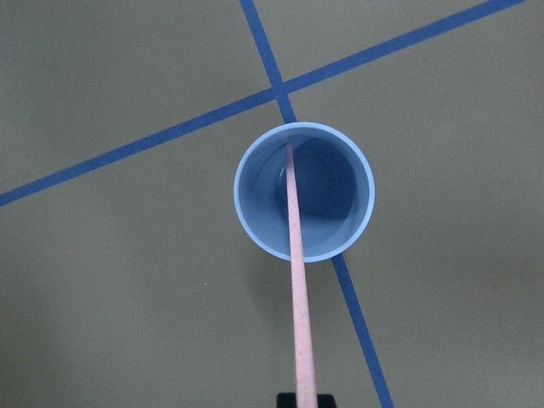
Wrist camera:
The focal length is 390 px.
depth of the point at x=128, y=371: 366 mm.
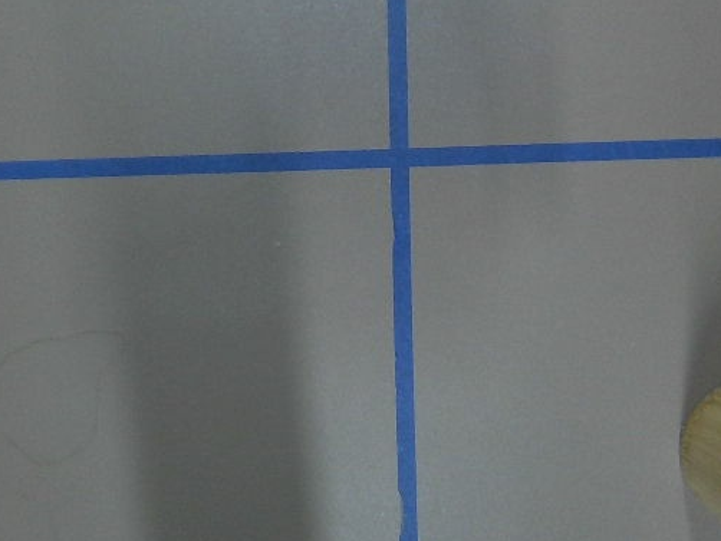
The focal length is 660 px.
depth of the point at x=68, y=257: 365 mm.
